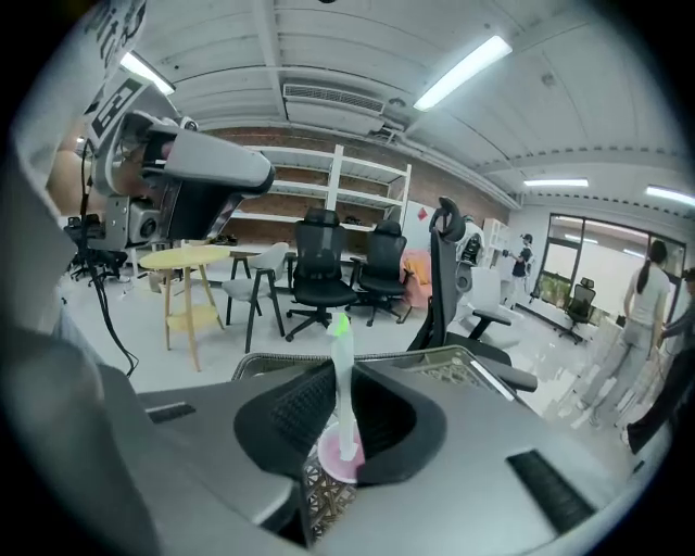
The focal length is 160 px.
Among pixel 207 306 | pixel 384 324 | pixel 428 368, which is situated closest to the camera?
pixel 428 368

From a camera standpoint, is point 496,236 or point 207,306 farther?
point 496,236

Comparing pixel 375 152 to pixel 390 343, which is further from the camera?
pixel 375 152

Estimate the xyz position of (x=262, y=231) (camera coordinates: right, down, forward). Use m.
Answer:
(-1.253, -0.674, 2.200)

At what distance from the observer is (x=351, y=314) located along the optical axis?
69.95 inches

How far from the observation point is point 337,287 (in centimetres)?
136.8

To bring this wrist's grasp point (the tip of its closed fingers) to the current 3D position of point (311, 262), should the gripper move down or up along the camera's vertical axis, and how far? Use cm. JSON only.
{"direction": "up", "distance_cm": 19.8}

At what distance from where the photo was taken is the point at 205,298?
1580 millimetres

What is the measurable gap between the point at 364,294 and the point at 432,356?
1.63 meters

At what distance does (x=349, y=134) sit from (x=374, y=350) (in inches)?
109.50

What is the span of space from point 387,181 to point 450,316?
2332 mm

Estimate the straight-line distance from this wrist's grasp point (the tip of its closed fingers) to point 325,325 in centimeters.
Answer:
135.3

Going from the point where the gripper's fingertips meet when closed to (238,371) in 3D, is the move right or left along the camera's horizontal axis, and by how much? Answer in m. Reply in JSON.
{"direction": "left", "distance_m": 0.209}

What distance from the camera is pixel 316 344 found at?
1.27 m

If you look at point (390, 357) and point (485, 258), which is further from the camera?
point (485, 258)

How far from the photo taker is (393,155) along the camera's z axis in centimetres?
227.7

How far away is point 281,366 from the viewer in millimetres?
301

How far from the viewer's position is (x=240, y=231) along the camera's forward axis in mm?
2126

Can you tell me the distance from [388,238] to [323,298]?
1185 millimetres

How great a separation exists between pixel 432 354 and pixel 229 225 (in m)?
2.77

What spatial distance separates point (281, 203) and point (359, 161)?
124.2cm

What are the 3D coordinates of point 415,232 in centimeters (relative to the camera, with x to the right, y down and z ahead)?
(93.8, -62.4, 214.2)

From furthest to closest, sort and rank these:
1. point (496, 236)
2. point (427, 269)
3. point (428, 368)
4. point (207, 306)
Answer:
point (496, 236) > point (427, 269) > point (207, 306) > point (428, 368)

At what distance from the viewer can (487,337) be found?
36.20 inches

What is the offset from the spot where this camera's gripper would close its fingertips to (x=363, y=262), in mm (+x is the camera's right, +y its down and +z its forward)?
(136, -183, 1256)

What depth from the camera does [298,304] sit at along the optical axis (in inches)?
72.00

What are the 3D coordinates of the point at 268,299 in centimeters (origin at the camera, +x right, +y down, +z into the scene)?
(-93.3, 25.3, 182.0)
